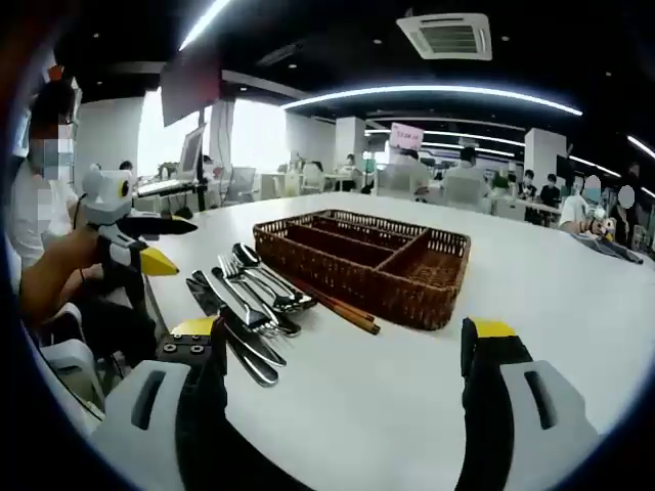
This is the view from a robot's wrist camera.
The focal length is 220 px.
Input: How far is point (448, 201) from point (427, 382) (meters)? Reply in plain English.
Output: It comes to 2.08 metres.
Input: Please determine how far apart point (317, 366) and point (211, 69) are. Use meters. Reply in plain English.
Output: ~0.95 metres
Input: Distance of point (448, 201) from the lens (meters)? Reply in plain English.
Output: That's 1.92 metres.
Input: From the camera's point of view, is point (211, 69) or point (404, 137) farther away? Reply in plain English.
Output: Point (404, 137) sits farther back.
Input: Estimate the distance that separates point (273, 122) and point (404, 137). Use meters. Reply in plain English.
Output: 2.91 metres or so.
